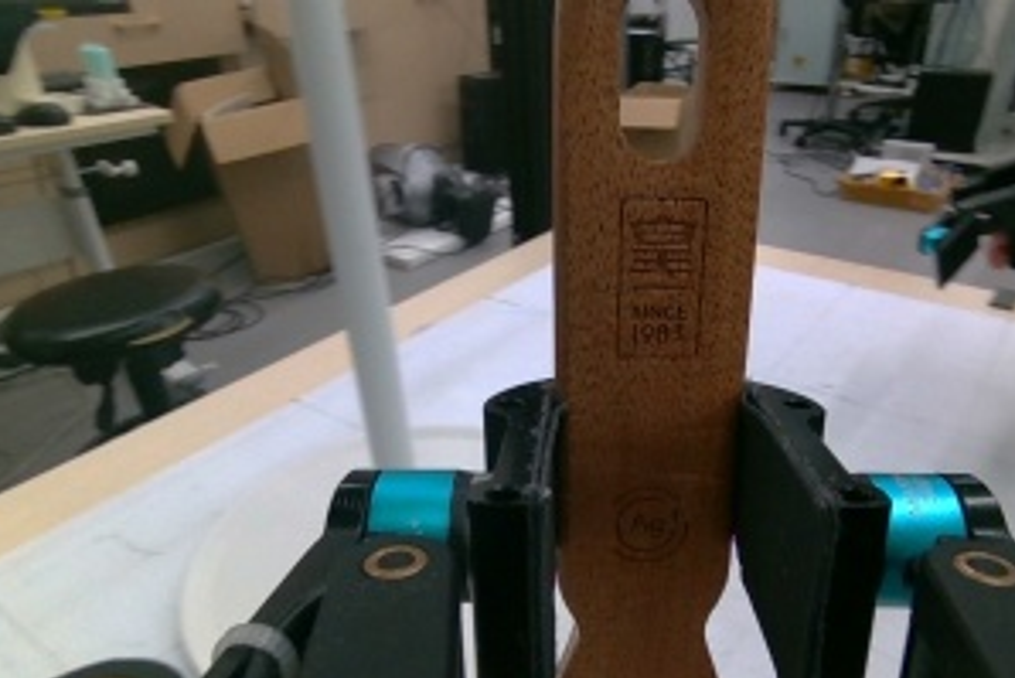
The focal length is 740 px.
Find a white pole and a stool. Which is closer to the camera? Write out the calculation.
White pole: pixel (372, 332), depth ≈ 29.4 cm
Stool: pixel (107, 325), depth ≈ 107.9 cm
Comparison: 29.4 < 107.9
Answer: white pole
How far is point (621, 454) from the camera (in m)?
0.10
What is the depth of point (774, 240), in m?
2.55
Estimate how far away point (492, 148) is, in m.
3.20
